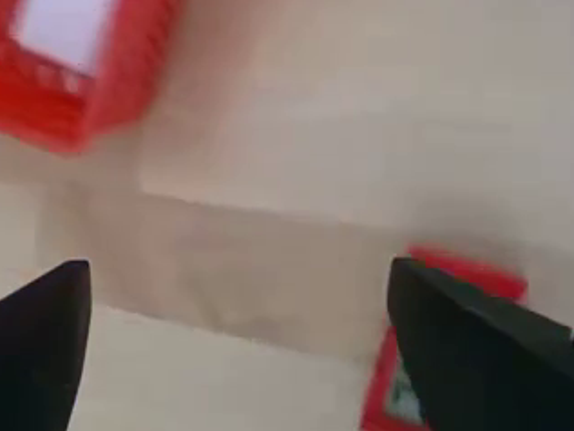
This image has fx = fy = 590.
Operator: how about the point at <8, 223>, is it farther than 20 centimeters from the camera
True or false?
Robot: true
Operator: distance camera the point at <254, 319>
Roughly is fine.
Robot: 22 centimeters
Operator: Need depth of the point at <484, 256> from the camera. Roughly is fine.
Robot: 20 centimeters
Operator: How far from the camera would you say the point at <301, 2> is? Roughly is fine.
Robot: 21 centimeters
Operator: Report the point-to-point distance between the point at <353, 238> and the point at <8, 223>. Roughly is fine.
Robot: 15 centimeters
Operator: Give the depth of the point at <288, 180> relative to the camera. Roughly is fine.
Robot: 21 centimeters
